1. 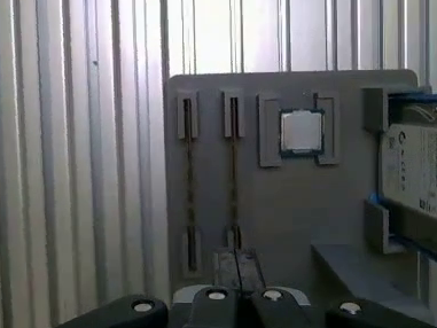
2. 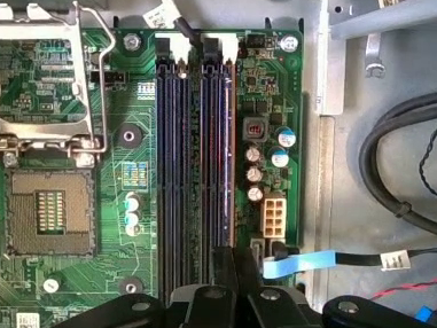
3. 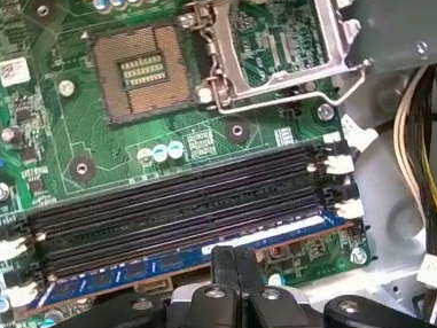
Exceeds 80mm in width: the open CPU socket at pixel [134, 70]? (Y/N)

N

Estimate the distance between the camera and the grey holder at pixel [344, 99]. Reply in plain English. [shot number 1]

Looks like 370mm.

